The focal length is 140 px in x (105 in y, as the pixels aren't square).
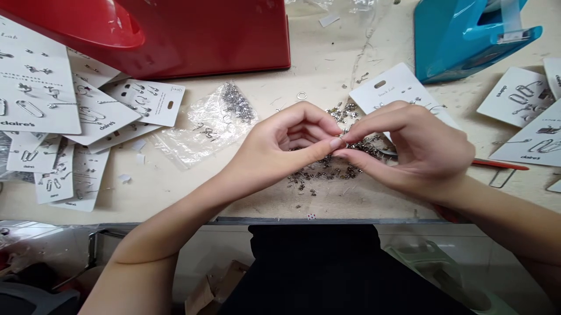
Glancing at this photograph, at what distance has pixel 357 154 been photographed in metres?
0.11

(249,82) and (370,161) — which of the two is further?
(249,82)

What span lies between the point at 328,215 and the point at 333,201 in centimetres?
3.0

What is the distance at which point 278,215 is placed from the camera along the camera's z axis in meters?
0.20

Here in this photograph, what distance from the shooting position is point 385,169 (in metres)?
0.11

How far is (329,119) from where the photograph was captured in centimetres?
10.6

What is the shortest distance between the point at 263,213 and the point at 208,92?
0.24 metres

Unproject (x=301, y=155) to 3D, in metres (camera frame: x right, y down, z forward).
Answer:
(0.014, -0.002, 0.107)

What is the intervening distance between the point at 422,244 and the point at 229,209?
1.80 m

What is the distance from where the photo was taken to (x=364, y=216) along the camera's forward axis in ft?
0.65

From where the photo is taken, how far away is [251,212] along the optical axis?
20.7cm

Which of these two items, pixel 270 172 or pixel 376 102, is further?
pixel 376 102

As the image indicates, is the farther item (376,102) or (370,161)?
(376,102)

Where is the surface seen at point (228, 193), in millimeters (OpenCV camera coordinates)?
(-44, 38, 111)

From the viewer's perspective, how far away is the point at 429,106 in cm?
15.9

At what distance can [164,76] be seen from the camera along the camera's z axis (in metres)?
0.18

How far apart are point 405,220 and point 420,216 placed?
0.069ft

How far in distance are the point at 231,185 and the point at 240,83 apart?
0.568ft

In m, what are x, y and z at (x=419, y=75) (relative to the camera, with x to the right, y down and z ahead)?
(0.157, -0.126, 0.160)

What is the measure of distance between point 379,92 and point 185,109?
0.811 feet

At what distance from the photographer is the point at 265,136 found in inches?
4.05
